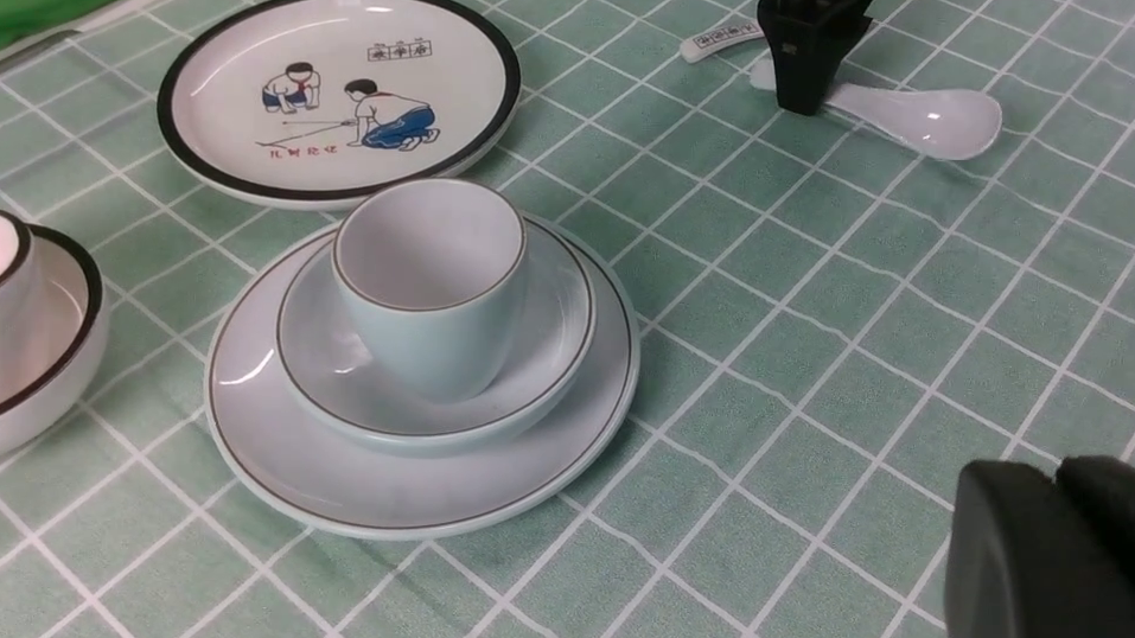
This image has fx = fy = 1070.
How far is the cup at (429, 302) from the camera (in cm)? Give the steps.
Physical size ≈ 8.8 cm
Endpoints: (429, 179), (429, 399)
Size in the image = 399 - 179 = 220 px
Depth = focal length * physical size / size in the image = 1070 * 8.8 / 220 = 42.8 cm
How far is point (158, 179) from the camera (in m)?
0.56
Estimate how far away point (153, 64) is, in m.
0.62
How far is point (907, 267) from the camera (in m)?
0.53
